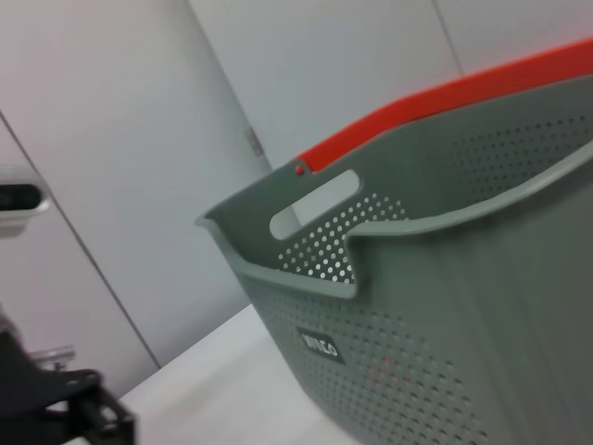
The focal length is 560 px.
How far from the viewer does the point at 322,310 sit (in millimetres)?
331

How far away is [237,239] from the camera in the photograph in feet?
1.70

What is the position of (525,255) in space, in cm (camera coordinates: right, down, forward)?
(8.4, 1.2, 21.2)

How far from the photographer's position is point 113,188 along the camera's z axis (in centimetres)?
78.0

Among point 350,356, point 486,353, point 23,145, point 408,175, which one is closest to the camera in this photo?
point 486,353

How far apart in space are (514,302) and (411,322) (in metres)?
0.05

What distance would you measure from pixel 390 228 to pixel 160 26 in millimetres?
662

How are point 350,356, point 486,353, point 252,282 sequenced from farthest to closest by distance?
point 252,282 → point 350,356 → point 486,353

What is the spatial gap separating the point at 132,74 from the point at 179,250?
0.26m

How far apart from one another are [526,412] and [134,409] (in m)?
0.56

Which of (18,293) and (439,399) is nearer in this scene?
(439,399)

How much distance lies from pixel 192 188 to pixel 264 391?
1.166 feet

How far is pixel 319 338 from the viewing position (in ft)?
1.20

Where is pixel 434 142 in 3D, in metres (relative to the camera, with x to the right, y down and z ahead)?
(0.130, -0.081, 0.555)

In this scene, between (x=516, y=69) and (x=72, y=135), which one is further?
(x=72, y=135)

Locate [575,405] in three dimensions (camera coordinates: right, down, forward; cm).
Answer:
(11.8, 7.8, 24.4)

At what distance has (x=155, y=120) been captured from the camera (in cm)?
79.2

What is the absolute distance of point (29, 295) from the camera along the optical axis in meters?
0.74

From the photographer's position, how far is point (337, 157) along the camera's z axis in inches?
22.12

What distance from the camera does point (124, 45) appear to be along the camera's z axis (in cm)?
76.3

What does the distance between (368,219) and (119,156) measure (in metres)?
0.39

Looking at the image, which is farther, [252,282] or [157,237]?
[157,237]

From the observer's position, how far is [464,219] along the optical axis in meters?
0.20
